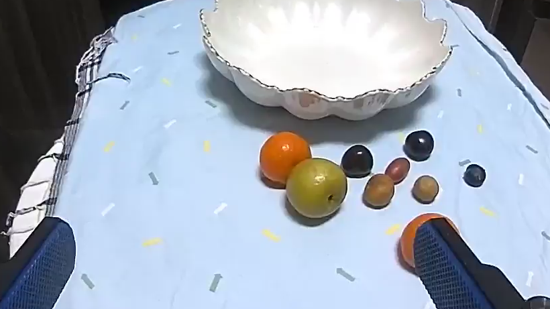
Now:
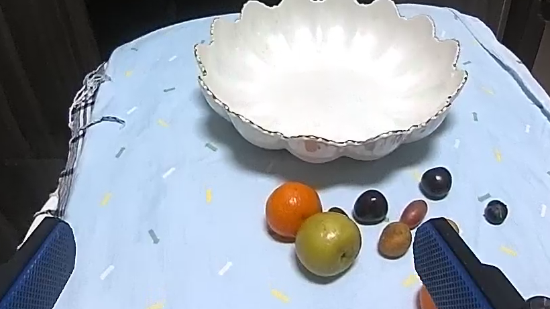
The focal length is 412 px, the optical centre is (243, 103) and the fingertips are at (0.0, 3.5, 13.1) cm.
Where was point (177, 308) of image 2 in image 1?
[173, 243]
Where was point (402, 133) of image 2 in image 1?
[388, 94]
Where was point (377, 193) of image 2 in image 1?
[363, 148]
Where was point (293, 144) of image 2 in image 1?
[288, 99]
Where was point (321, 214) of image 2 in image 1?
[311, 159]
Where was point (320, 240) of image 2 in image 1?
[309, 181]
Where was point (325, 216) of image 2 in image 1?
[315, 160]
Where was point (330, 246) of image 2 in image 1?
[319, 187]
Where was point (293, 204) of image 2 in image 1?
[285, 150]
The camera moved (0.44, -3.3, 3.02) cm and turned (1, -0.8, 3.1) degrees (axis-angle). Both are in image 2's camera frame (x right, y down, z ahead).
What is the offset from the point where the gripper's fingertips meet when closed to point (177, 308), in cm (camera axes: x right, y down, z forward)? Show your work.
Match in image 1: (173, 243)
Lens distortion: too large to triangulate
Depth ≈ 27.1 cm
Right of the camera ≈ -4.8 cm
Down from the camera ≈ 15.0 cm
From the fingertips = (right, down, depth) - fingertips = (-4.8, 15.0, 27.1) - (0.0, 3.5, 13.1) = (-4.8, 11.5, 14.0) cm
Between the fingers? no
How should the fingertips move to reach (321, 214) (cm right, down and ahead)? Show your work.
Match in image 1: (311, 159)
Lens distortion: too large to triangulate
Depth ≈ 28.4 cm
Right of the camera ≈ 5.6 cm
Down from the camera ≈ 8.0 cm
From the fingertips = (right, down, depth) - fingertips = (5.6, 8.0, 28.4) - (0.0, 3.5, 13.1) = (5.6, 4.5, 15.3) cm
Between the fingers? no
